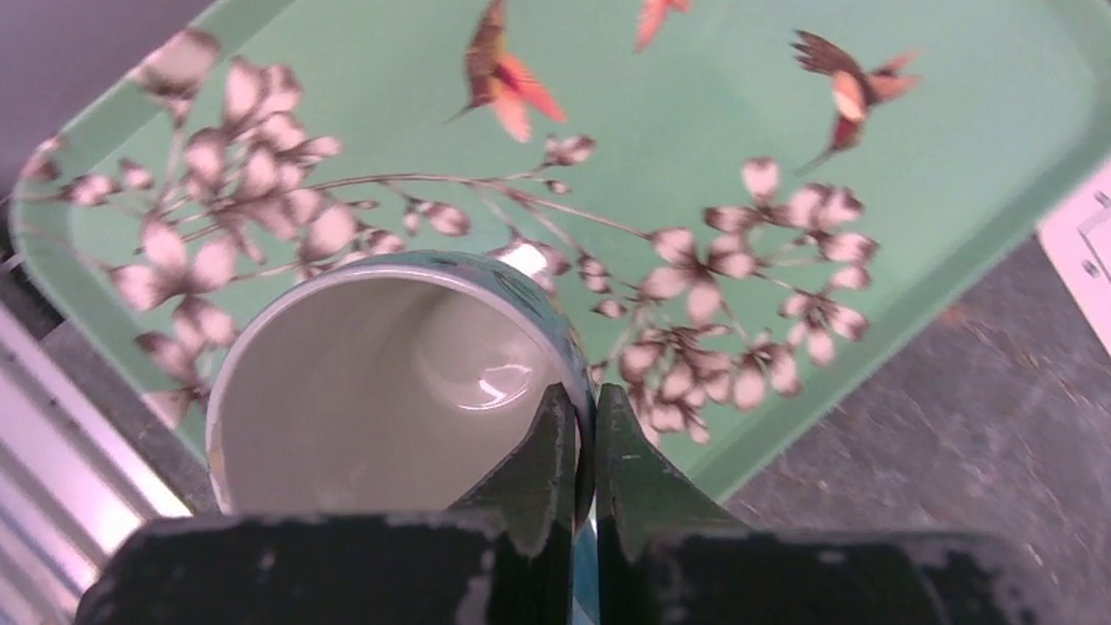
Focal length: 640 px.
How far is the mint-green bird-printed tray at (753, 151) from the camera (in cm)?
28.2
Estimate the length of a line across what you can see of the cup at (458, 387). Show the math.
Actual span ≈ 7.6 cm
Edges: (218, 375), (593, 394)
Span in the image = √((593 - 218)² + (394 - 375)²) = 375 px
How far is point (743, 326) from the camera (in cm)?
29.9
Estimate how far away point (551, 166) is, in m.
0.291
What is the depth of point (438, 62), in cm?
28.6
